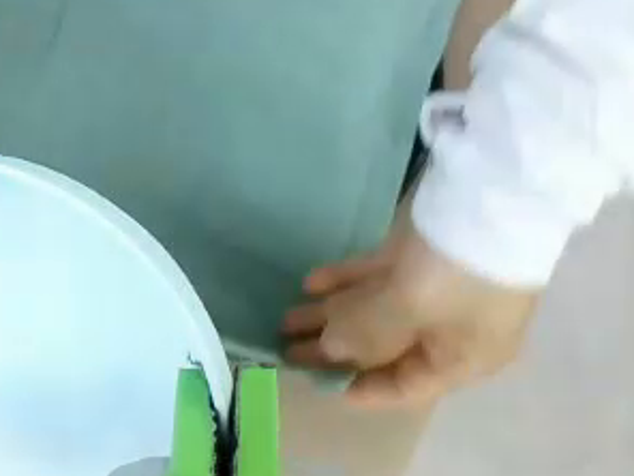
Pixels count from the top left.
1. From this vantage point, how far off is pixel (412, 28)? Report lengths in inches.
It's about 16 inches away.
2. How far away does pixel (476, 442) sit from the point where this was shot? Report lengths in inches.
Roughly 56 inches from the viewpoint.
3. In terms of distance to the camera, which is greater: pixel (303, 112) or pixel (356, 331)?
pixel (303, 112)
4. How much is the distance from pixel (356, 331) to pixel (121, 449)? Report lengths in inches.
Estimated: 7 inches.
